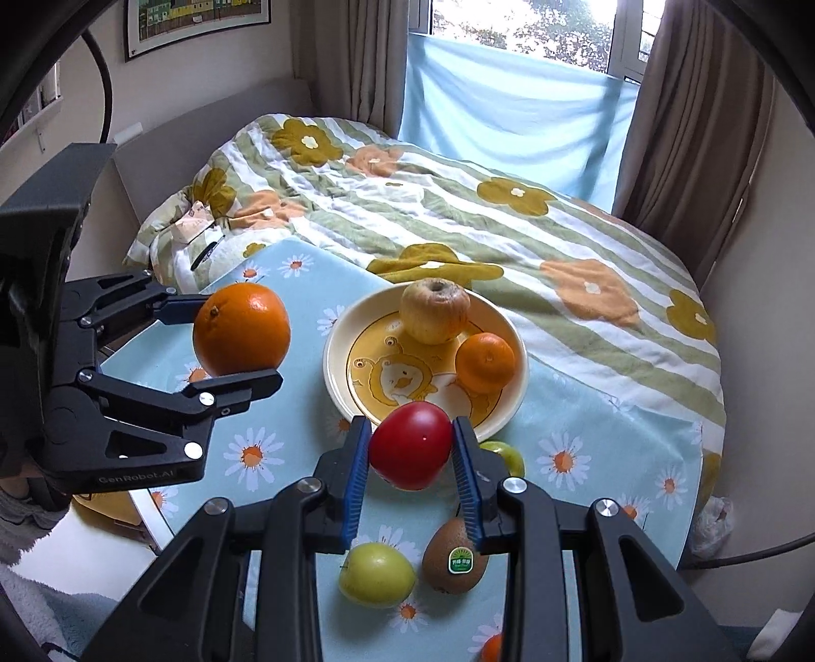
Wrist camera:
Suppose the gripper picks items starting from the bottom of the frame and working up. Which of the mandarin seen at column 242, row 332 or the red tomato seen at column 408, row 451 does it pick first?
the red tomato
Counting pixel rows from the top of the image, which of the mandarin seen at column 242, row 332 or the green fruit seen at column 377, row 578 has the higher row index?
the green fruit
Which edge should a side-to-side scan start from, left or right, if the red tomato seen at column 408, row 451 is meant to come after the mandarin seen at column 242, row 332?
left
If this image were shown on a transparent display and viewed from its back, is the green fruit seen at column 377, row 578 to the left or right of the mandarin seen at column 242, row 332?
left
If a depth image from this camera shows near things brighter, would the red tomato seen at column 408, row 451 appear darker than the green fruit seen at column 377, row 578?
no
